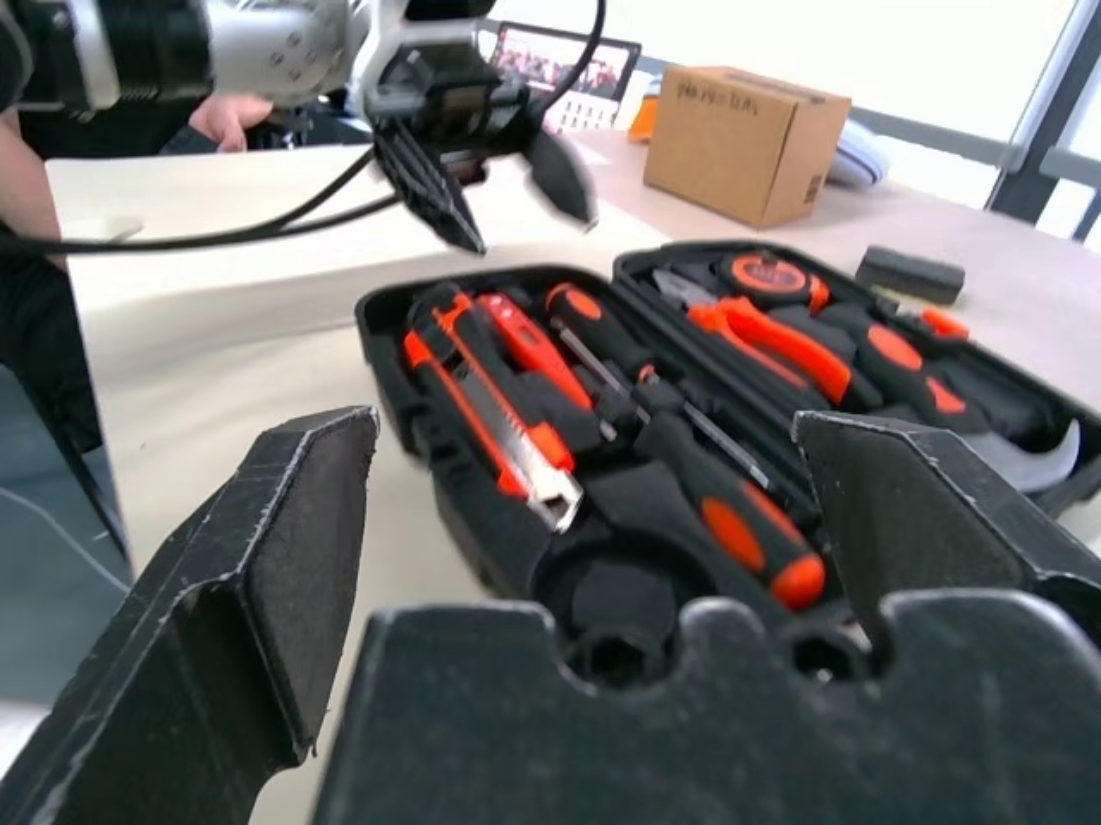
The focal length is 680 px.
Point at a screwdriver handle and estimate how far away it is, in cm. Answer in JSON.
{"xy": [754, 531], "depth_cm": 22.8}
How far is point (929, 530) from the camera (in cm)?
7.0
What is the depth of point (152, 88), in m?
0.293
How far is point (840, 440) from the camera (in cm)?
8.9
